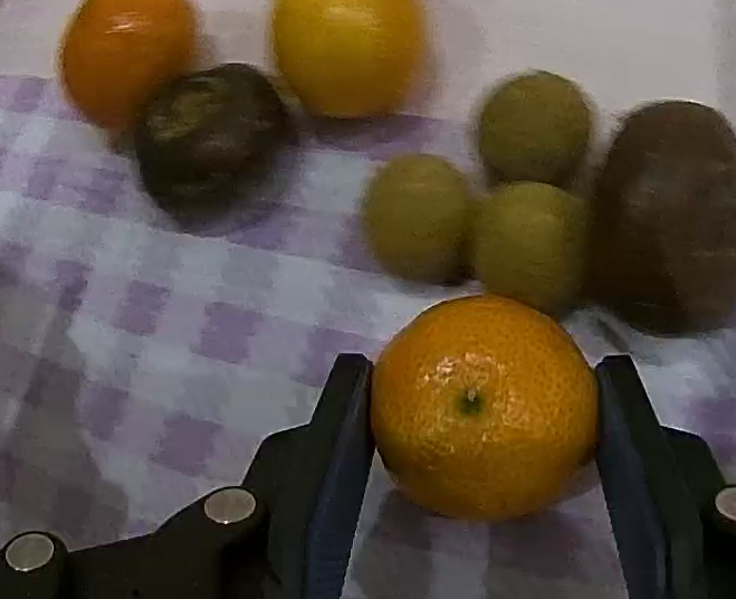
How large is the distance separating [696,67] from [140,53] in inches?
5.18

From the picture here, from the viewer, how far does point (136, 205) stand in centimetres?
17.0

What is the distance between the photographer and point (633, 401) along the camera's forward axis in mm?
98

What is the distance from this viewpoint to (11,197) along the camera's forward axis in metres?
0.184

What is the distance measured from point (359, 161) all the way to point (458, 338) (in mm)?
63

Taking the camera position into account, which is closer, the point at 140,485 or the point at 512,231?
the point at 512,231

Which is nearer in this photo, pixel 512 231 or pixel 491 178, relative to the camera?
pixel 512 231

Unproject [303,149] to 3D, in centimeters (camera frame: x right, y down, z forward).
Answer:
(-1.6, -3.5, 16.1)

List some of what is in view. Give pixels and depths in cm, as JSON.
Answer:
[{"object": "mandarin", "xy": [484, 408], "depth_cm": 10.1}]

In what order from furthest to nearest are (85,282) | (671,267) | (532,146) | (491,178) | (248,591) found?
1. (85,282)
2. (491,178)
3. (532,146)
4. (671,267)
5. (248,591)

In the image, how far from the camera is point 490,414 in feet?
0.331

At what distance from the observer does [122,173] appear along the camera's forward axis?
17.4cm

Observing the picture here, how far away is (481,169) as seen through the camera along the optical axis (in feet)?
0.479

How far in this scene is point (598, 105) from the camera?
14.4cm

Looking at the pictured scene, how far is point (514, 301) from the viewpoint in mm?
115

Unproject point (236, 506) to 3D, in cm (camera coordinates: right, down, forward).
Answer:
(-1.7, 2.7, 8.5)

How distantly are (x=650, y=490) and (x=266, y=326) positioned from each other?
3.60 inches

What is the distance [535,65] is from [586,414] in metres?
0.087
